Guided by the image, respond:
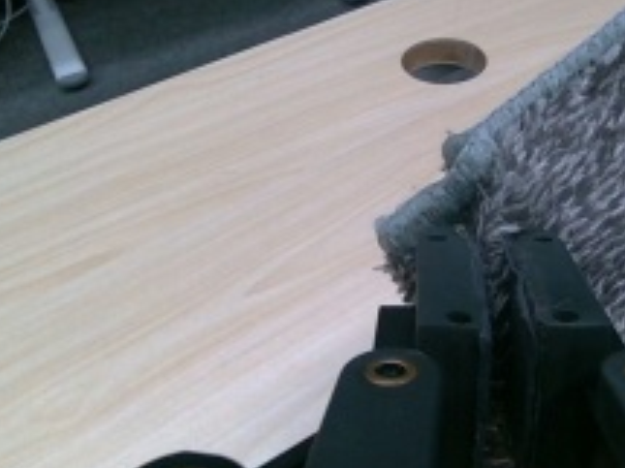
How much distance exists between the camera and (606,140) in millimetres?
106

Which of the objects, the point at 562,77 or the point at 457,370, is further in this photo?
the point at 562,77

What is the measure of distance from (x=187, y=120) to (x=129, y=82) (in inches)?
52.95

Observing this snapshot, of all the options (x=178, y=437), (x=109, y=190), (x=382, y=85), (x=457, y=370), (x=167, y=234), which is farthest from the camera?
(x=382, y=85)

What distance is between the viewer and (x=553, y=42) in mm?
363

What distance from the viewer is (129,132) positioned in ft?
1.158

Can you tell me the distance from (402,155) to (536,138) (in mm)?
208

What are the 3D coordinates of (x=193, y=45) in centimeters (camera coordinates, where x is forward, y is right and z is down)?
(170.8, -29.6, -48.4)

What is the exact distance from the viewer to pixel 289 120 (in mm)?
342

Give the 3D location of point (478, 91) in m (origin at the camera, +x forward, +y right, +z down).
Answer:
(0.339, 0.091, -0.079)

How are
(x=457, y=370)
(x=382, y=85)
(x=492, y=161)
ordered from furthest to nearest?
(x=382, y=85) → (x=492, y=161) → (x=457, y=370)

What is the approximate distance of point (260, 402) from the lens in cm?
22.8

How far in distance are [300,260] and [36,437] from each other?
113 millimetres

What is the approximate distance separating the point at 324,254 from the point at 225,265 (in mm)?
41

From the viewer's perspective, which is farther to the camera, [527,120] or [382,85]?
[382,85]

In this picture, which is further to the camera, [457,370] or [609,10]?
[609,10]

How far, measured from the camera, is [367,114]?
33.6 cm

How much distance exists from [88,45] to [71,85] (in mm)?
207

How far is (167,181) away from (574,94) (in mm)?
239

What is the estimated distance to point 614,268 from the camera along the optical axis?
99 millimetres

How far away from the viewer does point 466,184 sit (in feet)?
0.314

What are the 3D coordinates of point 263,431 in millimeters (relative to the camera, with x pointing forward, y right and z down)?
(220, -16, 67)

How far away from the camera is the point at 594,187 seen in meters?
0.102
